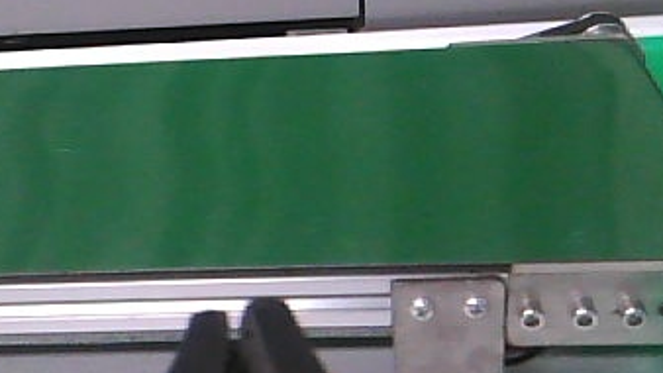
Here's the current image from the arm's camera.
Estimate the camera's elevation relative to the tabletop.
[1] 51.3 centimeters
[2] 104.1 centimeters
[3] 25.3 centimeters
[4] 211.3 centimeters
3
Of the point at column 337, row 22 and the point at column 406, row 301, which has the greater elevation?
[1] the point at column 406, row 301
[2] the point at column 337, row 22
1
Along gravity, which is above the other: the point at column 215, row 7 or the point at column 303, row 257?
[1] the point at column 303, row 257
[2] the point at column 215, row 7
1
